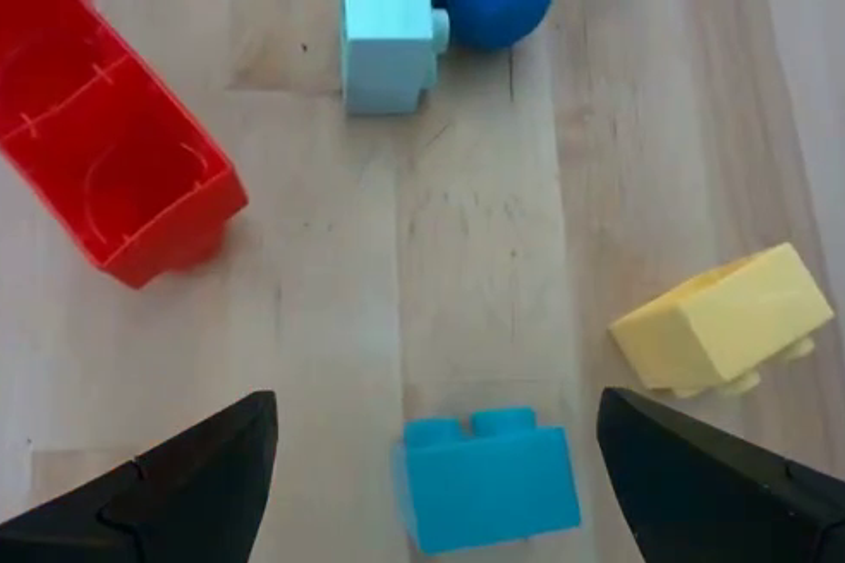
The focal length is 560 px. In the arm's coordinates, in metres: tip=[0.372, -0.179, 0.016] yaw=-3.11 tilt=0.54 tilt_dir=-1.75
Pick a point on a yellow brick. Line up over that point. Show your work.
Yellow brick: at (698, 337)
Going straight down, the gripper lands at: (434, 411)
Offset right in the image ≈ 0.054 m
Offset up in the image ≈ 0.015 m
Image right, in the arm's axes = (cos(yaw), sin(yaw)) = (cos(-3.11), sin(-3.11)) = (-1.000, -0.032)
Image up, in the arm's axes = (-sin(yaw), cos(yaw)) = (0.032, -1.000)
Move = offset right × image right + offset up × image up = 0.054 × (-1.000, -0.032) + 0.015 × (0.032, -1.000) = (-0.054, -0.017) m
New position = tip + move = (0.372, -0.179) + (-0.054, -0.017) = (0.318, -0.196) m
Length of the move = √((-0.054)² + (-0.017)²) = 0.057 m
Lined up before moving (within 0.02 m)? 0.057 ≥ 0.02, so no
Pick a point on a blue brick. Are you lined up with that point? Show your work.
Blue brick: at (483, 481)
Going straight down, the gripper lands at: (434, 411)
Offset right in the image ≈ 0.007 m
Offset up in the image ≈ -0.013 m
Image right, in the arm's axes = (cos(yaw), sin(yaw)) = (cos(-3.11), sin(-3.11)) = (-1.000, -0.032)
Image up, in the arm's axes = (-sin(yaw), cos(yaw)) = (0.032, -1.000)
Move = offset right × image right + offset up × image up = 0.007 × (-1.000, -0.032) + (-0.013) × (0.032, -1.000) = (-0.007, 0.013) m
New position = tip + move = (0.372, -0.179) + (-0.007, 0.013) = (0.365, -0.166) m
Length of the move = √((-0.007)² + 0.013²) = 0.015 m
Lined up (within 0.02 m)? 0.015 < 0.02, so yes
